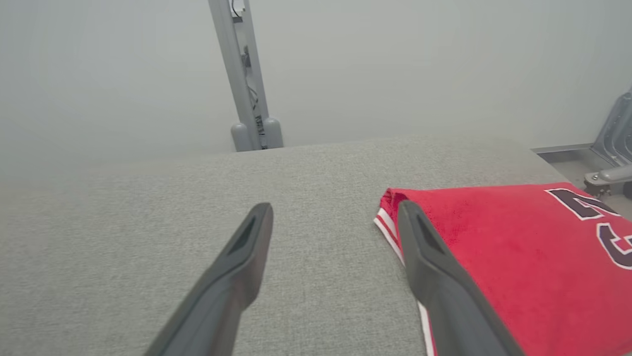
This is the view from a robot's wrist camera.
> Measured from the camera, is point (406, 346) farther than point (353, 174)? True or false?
False
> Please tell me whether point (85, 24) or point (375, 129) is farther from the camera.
Point (375, 129)
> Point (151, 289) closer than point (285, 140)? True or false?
True
